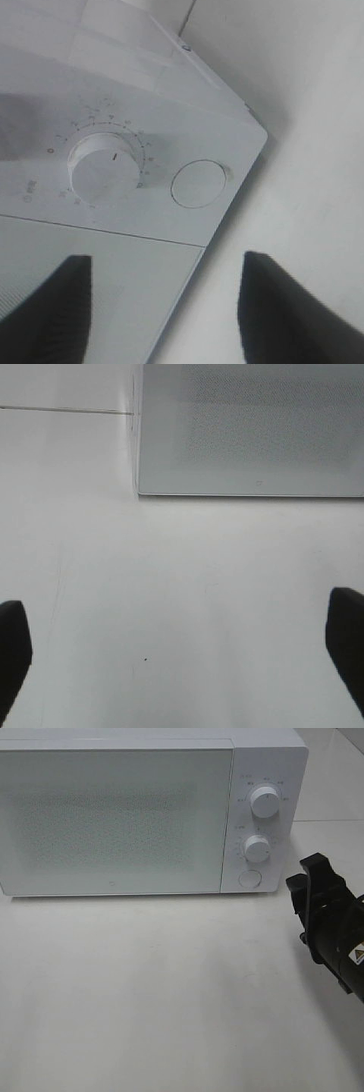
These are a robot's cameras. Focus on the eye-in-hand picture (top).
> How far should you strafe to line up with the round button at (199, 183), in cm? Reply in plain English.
For the round button at (199, 183): 2.3 cm to the right.
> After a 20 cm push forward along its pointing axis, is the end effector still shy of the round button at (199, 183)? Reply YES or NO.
NO.
